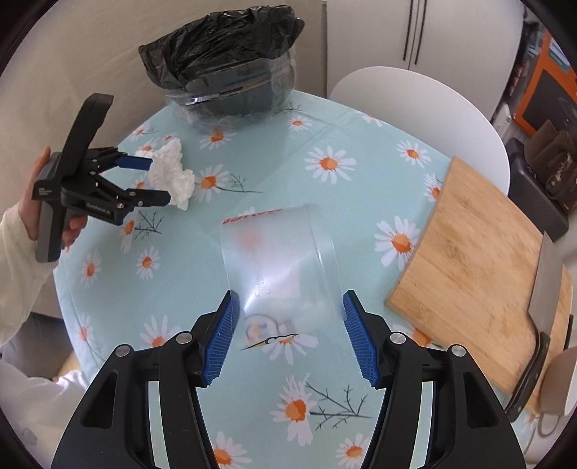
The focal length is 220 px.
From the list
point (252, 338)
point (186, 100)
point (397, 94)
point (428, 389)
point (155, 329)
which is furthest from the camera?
point (397, 94)

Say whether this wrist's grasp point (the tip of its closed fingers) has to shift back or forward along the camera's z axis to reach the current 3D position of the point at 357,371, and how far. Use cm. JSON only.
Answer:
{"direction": "forward", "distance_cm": 3.4}

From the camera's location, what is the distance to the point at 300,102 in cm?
34.1

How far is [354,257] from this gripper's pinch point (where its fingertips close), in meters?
0.10

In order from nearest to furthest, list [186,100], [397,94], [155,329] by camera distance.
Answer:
[155,329], [186,100], [397,94]

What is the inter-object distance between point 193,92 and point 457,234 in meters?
0.37

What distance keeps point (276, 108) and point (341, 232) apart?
23.5cm

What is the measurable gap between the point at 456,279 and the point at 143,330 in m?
0.33

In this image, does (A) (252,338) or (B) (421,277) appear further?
(B) (421,277)

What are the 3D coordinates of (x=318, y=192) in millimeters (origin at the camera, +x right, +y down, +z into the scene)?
(35, -54, 248)

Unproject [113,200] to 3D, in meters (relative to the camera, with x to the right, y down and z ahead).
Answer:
(-0.164, -0.038, 0.160)

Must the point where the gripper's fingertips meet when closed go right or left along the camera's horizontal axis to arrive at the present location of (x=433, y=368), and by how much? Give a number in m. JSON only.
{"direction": "right", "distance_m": 0.054}

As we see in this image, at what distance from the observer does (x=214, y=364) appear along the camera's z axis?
73 mm

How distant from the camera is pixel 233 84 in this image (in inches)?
9.17

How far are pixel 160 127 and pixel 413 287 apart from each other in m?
0.51

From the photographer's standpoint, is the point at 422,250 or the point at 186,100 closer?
the point at 422,250

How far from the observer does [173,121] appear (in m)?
0.37

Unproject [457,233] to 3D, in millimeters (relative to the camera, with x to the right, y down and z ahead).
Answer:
(186, -7, 191)

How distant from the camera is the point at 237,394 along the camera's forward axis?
0.16 meters

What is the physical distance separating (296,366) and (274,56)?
35.4cm

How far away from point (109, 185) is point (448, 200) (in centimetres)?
36.8

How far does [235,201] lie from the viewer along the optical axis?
0.25 meters

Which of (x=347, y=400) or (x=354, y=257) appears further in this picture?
(x=354, y=257)

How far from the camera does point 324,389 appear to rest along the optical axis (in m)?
0.16

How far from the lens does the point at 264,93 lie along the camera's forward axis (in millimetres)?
266

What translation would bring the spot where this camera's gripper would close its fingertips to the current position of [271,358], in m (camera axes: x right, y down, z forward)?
(-0.016, 0.068, 0.047)

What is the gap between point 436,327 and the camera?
156 millimetres
